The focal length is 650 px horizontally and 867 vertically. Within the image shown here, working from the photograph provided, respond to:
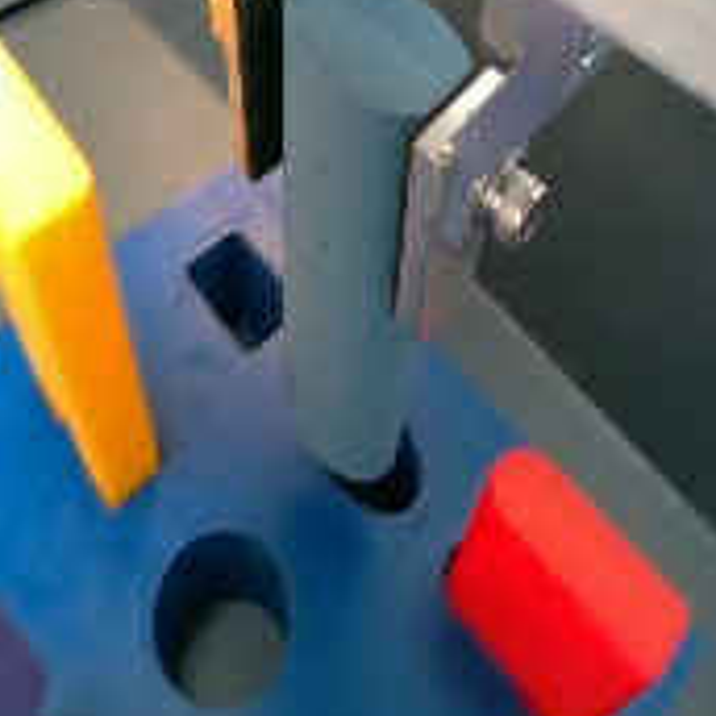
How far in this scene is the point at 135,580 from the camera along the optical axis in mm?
204

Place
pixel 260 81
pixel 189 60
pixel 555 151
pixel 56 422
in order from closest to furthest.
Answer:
pixel 260 81
pixel 56 422
pixel 555 151
pixel 189 60

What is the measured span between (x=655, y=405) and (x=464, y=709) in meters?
0.15

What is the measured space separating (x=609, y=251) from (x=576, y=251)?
0.01 metres

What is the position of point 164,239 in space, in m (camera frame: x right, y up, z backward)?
(-0.081, 0.037, -0.266)

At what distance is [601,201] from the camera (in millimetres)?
281

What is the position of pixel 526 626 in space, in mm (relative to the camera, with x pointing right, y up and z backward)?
(46, -56, -183)

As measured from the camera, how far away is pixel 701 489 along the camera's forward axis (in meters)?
0.29

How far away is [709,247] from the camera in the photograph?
25.6 centimetres

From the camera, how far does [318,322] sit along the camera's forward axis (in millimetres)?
163

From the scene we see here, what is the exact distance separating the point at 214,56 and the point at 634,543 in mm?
310

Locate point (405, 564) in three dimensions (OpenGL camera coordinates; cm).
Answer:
(1.6, -5.1, -21.7)

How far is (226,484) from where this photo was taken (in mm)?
222

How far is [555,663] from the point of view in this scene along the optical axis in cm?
18.0

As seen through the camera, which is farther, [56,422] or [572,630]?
[56,422]

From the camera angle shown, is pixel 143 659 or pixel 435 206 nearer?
pixel 435 206

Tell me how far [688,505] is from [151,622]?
0.751ft

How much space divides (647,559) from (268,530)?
0.17 metres

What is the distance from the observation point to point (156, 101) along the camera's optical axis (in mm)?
375

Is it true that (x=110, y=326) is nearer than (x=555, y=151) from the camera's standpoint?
Yes

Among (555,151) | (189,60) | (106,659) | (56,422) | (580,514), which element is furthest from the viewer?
(189,60)

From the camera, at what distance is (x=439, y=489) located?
0.23 meters

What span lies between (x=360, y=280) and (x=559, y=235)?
0.18 metres
